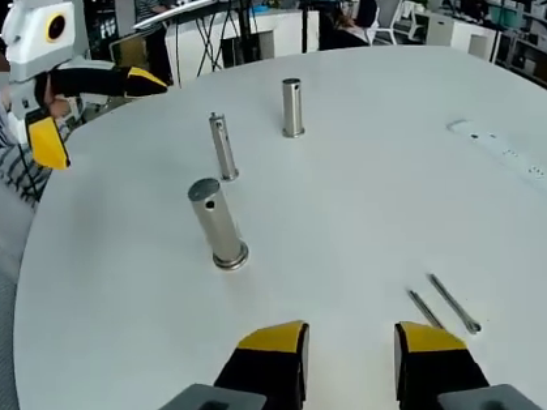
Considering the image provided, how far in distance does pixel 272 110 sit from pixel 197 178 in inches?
6.24

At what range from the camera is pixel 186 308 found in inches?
6.68

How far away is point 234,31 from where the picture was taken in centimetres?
172.8

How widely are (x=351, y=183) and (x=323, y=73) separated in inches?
12.93

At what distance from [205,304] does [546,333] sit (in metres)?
0.236

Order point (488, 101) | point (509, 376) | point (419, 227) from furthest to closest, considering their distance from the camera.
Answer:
point (488, 101), point (419, 227), point (509, 376)

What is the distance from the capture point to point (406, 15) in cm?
264.1

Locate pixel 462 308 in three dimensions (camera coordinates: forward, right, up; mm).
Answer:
(135, 116, -68)

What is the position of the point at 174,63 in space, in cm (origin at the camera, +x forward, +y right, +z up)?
(174.6, -78.0, 100.5)

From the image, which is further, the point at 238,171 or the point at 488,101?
the point at 488,101

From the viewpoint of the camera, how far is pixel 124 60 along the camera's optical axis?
3.909m

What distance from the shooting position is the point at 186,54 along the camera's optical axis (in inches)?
68.20

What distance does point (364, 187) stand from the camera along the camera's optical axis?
23.1 centimetres

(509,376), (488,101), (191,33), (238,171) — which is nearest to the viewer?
(509,376)

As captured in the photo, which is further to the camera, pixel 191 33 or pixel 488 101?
pixel 191 33

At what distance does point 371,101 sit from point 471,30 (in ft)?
11.499

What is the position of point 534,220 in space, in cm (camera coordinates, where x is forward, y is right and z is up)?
(17.0, 23.7, -1.5)

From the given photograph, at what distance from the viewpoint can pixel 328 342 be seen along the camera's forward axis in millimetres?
142

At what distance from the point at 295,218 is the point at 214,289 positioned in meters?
0.083

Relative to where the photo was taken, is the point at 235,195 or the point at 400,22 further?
the point at 400,22

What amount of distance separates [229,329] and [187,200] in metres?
0.132

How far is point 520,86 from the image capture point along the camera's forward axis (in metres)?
0.451

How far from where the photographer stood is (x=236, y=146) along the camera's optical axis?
1.000 ft
